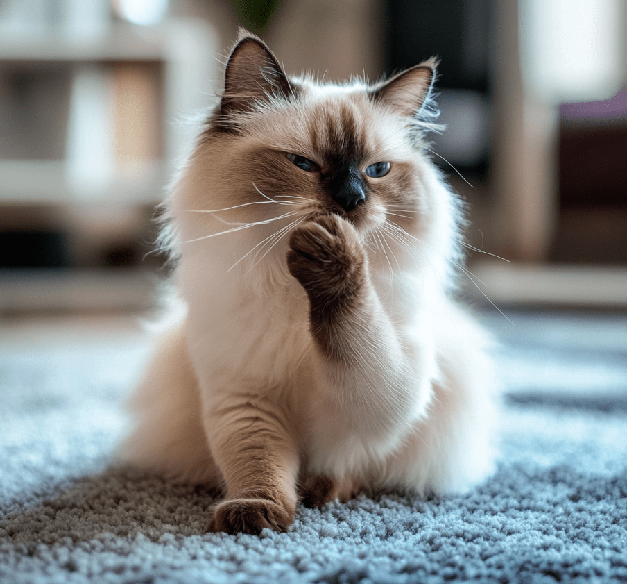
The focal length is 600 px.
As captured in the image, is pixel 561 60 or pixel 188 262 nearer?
pixel 188 262

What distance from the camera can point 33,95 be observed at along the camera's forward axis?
4098 millimetres

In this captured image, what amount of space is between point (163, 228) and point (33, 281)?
3190mm

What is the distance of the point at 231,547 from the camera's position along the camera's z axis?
0.77 meters

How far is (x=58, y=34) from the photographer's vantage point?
159 inches

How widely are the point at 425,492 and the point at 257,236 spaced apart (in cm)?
54

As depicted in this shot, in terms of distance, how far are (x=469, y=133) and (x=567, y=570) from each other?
13.4 ft

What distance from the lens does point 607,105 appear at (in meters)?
4.15

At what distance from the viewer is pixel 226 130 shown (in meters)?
1.07

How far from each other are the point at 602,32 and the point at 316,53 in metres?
2.12

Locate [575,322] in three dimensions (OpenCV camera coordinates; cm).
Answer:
(140, 16, 323)

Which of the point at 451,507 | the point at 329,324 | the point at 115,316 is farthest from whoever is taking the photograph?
the point at 115,316

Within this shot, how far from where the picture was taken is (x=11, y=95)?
4.09m

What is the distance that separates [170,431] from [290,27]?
4020 mm

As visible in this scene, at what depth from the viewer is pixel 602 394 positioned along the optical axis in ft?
6.00

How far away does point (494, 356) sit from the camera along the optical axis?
7.44ft

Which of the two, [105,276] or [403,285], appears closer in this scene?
[403,285]

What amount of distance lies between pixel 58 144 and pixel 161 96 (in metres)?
0.77

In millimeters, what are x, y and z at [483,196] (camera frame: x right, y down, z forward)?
(1315, -742, 4688)

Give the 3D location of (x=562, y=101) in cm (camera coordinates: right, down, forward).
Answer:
(180, -138, 438)

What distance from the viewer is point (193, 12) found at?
4.46m

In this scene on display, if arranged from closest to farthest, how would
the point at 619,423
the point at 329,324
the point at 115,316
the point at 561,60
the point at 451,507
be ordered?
the point at 329,324 < the point at 451,507 < the point at 619,423 < the point at 115,316 < the point at 561,60

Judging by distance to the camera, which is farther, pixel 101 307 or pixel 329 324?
pixel 101 307
